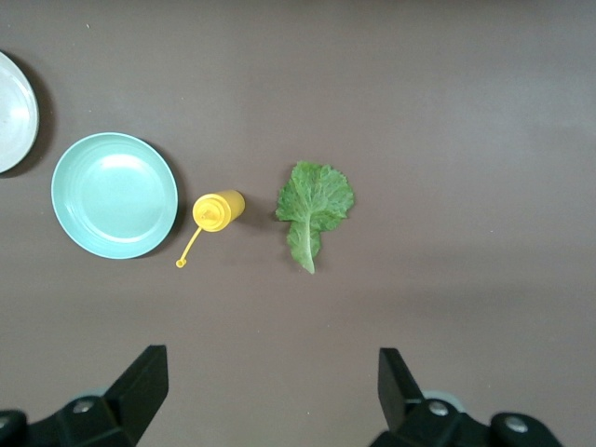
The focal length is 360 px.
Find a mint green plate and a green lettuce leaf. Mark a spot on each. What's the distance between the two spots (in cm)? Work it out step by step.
Mint green plate: at (115, 195), depth ≈ 57.9 cm
Green lettuce leaf: at (315, 200), depth ≈ 56.8 cm
Difference in the image plane ≈ 32.3 cm
Depth difference = 57.9 - 56.8 = 1.1 cm
Distance = √(difference in the image plane² + depth difference²) = √(32.3² + 1.1²) = 32.3 cm
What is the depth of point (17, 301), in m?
0.61
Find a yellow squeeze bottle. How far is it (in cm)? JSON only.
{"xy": [216, 209], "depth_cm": 43.7}
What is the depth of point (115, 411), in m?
0.11
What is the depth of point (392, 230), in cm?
59.4
